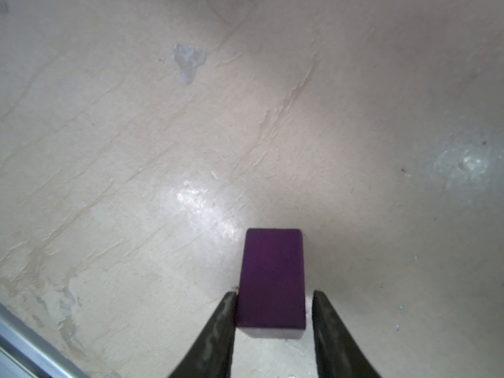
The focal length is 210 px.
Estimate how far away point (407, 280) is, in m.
0.110
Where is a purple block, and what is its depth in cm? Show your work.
Position in the image: (271, 306)
Endpoints: (240, 278), (304, 279)
Apparent span = sqrt((304 - 240)**2 + (279 - 278)**2) = 64 px
Actual span ~ 2.8 cm
Depth = focal length * actual span / apparent span = 210 * 2.8 / 64 = 9.2 cm
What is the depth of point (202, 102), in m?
0.107
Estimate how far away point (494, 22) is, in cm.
9.4
